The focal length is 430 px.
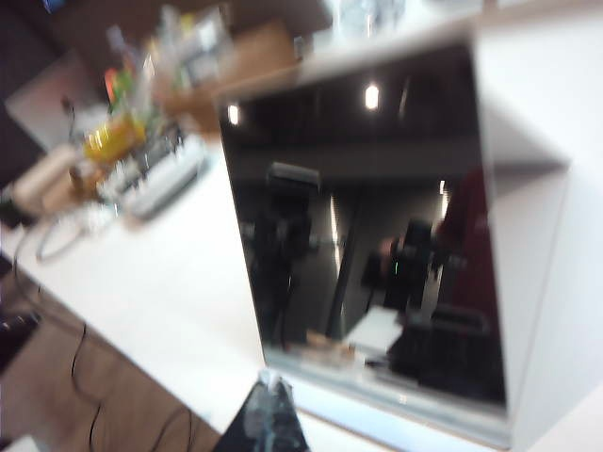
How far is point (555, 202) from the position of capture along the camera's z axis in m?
0.341

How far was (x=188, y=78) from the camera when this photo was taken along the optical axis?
790 mm

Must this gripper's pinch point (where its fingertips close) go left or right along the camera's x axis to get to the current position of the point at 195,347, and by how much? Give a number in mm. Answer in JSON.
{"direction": "left", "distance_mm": 104}

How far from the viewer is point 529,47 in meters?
0.518

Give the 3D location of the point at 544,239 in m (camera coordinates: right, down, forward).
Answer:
(0.178, 0.011, 0.322)

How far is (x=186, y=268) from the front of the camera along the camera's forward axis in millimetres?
557

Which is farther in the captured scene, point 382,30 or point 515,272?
point 382,30

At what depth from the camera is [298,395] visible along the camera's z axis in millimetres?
334

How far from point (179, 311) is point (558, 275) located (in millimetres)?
384

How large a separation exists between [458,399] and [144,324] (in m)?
0.379

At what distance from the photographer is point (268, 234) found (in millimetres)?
340

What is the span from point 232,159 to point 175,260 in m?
0.299

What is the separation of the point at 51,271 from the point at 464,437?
0.785 meters

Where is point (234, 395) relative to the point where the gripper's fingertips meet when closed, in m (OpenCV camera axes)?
(-0.053, 0.109, 0.272)

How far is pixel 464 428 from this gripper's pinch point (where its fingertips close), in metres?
0.210

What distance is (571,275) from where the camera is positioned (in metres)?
0.292

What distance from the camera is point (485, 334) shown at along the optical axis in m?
0.292

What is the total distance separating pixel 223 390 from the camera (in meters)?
0.377

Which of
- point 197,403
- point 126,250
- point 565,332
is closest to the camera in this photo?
point 565,332

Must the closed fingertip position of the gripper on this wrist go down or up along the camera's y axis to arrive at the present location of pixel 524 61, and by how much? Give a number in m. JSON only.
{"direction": "up", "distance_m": 0.228}

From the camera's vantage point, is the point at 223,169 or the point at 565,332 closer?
the point at 565,332

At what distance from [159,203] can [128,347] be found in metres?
0.270

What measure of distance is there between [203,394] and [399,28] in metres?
0.685

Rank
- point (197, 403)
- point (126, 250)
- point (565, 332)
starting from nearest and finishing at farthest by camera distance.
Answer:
point (565, 332)
point (197, 403)
point (126, 250)

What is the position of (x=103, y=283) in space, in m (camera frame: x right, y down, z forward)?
(-0.307, 0.089, 0.649)

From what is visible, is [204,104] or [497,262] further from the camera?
[204,104]

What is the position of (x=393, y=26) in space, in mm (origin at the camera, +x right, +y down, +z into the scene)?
(159, -364, 791)
